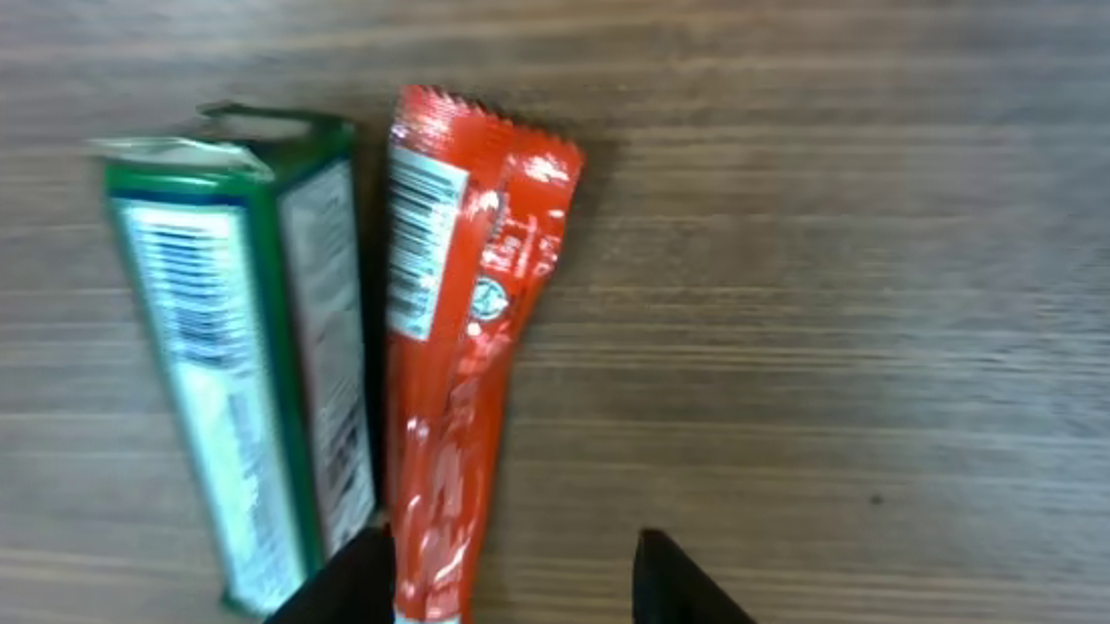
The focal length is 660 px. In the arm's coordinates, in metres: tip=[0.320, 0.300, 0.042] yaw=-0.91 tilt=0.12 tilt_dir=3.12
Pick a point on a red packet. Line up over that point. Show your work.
Red packet: at (461, 360)
Spot straight below the gripper: (532, 358)
Offset right in the image ≈ -0.013 m
Offset up in the image ≈ 0.008 m
Image right, in the arm's axes = (cos(yaw), sin(yaw)) = (cos(-0.91), sin(-0.91)) = (0.614, -0.790)
Image up, in the arm's axes = (-sin(yaw), cos(yaw)) = (0.790, 0.614)
Move = offset right · image right + offset up · image up = -0.013 · (0.614, -0.790) + 0.008 · (0.790, 0.614) = (-0.002, 0.015) m
Target = tip + move = (0.320, 0.300) + (-0.002, 0.015) = (0.318, 0.315) m
Length of the move = √((-0.002)² + 0.015²) = 0.015 m
Lined up before the move (within 0.02 m)? 0.015 < 0.02, so yes
